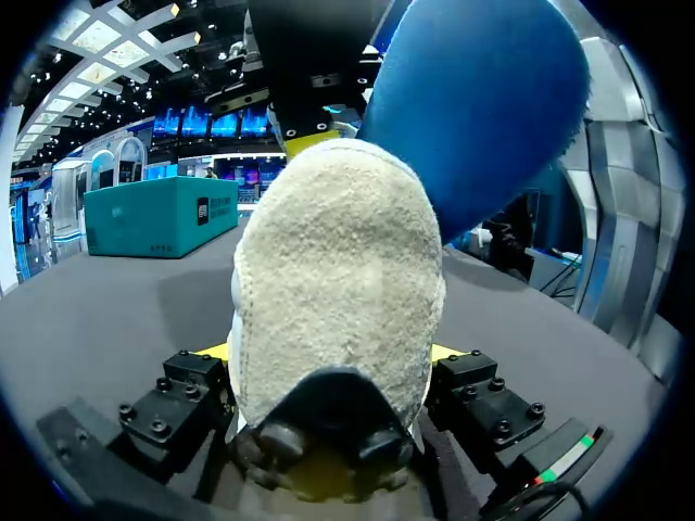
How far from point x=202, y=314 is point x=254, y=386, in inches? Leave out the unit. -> 6.7
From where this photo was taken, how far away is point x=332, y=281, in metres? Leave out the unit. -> 0.054
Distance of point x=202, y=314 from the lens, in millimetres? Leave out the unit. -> 183
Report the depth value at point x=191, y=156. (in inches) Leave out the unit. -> 171.7
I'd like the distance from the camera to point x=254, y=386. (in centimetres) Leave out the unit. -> 5.2
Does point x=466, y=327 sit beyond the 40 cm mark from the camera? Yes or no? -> no
